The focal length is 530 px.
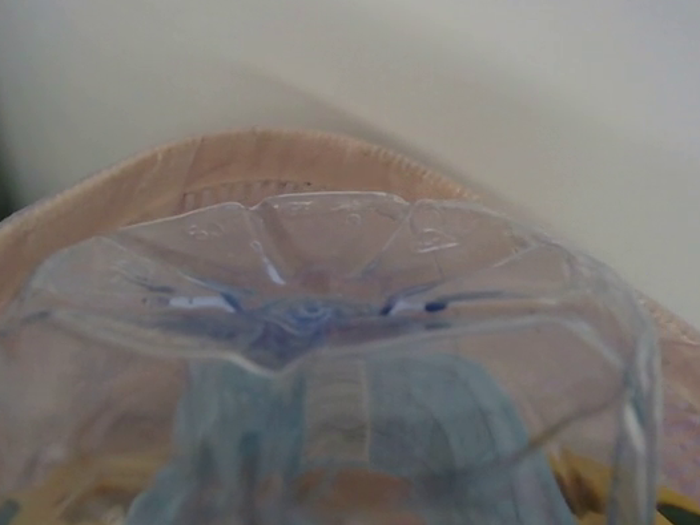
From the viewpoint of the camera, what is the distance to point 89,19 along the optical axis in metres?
0.325

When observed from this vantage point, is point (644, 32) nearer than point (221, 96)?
Yes

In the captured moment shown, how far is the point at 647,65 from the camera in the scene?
24.9 centimetres

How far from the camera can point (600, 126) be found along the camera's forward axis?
0.900 feet

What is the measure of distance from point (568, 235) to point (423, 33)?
0.149m

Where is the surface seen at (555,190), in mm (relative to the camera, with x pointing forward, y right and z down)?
(307, 118, -42)

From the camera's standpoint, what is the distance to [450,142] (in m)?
0.307

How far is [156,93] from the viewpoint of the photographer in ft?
1.142

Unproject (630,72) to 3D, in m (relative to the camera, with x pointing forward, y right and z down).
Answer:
(0.253, 0.133, -0.091)

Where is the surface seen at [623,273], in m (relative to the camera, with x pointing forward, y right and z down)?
(0.330, 0.168, 0.006)

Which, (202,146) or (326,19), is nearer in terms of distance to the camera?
(202,146)

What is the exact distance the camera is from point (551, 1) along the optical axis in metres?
0.244

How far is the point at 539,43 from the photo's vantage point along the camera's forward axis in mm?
257

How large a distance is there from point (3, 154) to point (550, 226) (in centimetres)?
45.2

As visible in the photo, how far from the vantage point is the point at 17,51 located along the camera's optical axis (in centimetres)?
36.1

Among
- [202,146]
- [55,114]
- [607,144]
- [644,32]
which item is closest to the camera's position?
[202,146]

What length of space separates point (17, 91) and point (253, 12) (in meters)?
0.226

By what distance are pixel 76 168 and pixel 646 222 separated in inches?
16.53

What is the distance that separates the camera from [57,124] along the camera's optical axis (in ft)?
1.304

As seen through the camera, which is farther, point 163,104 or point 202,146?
point 163,104

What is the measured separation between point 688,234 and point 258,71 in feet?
0.865

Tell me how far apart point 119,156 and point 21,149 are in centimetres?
10.7

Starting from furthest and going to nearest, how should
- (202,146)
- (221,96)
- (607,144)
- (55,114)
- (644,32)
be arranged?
(55,114) → (221,96) → (607,144) → (644,32) → (202,146)
